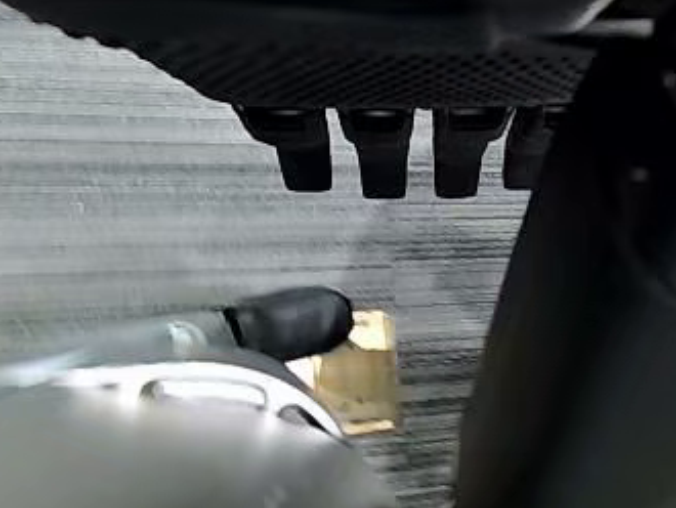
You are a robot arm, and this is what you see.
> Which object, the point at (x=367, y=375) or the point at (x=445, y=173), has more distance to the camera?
Depth comparison of the point at (x=367, y=375) and the point at (x=445, y=173): the farther is the point at (x=367, y=375).
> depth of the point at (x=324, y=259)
In this image, the depth of the point at (x=324, y=259) is roughly 24 inches.
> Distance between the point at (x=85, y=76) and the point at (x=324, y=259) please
Taking depth into account, the point at (x=85, y=76) and the point at (x=324, y=259) are 11 inches apart.
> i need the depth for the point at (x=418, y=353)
The depth of the point at (x=418, y=353) is 24 inches.
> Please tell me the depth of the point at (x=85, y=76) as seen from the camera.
Along the camera's viewing axis, the point at (x=85, y=76) is 26 inches out.
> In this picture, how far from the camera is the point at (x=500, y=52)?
Along the camera's viewing axis, the point at (x=500, y=52) is 3 inches out.
